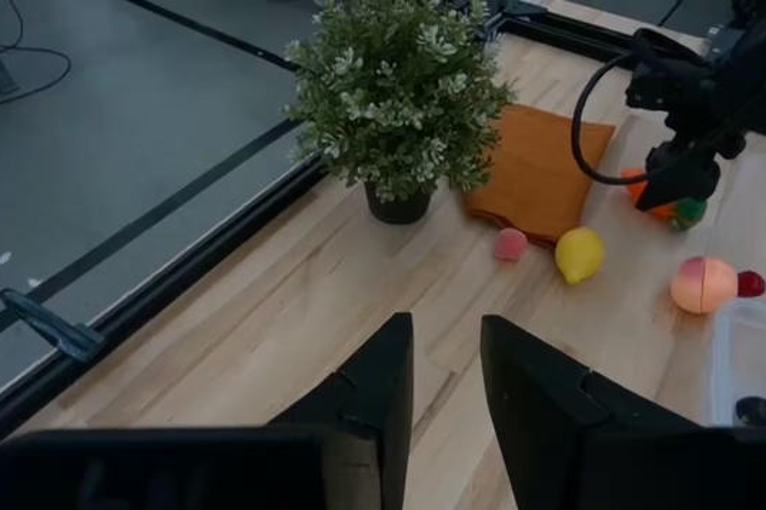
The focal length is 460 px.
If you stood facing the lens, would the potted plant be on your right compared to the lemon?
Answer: yes
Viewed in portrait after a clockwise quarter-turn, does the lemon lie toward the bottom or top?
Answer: bottom
